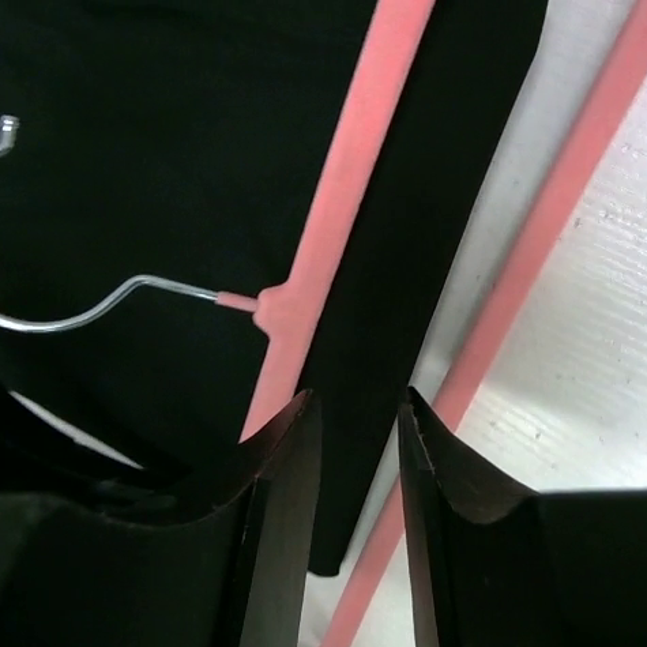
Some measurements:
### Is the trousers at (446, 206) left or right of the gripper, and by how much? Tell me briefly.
2.6cm right, approximately.

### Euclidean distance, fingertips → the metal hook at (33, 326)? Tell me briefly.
Roughly 16.5cm.

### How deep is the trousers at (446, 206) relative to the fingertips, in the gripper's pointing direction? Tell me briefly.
The trousers at (446, 206): 5.1cm.

